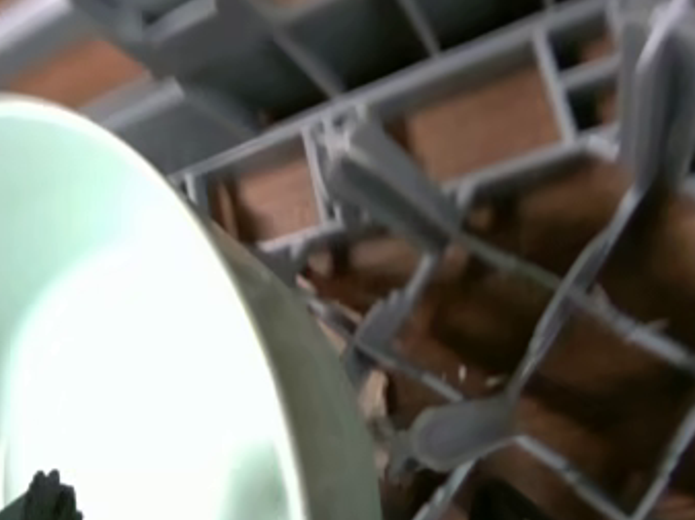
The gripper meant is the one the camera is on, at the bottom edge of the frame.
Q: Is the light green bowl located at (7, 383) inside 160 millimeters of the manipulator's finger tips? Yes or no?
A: Yes
